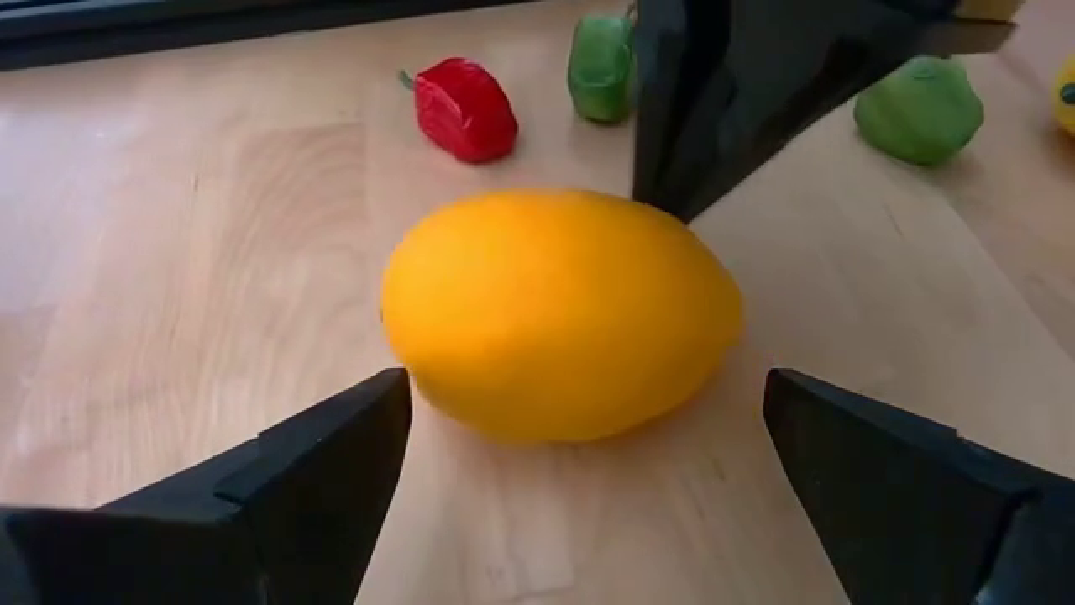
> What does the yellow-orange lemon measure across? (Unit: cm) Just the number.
4.8
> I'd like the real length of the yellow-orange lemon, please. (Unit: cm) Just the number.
7.1
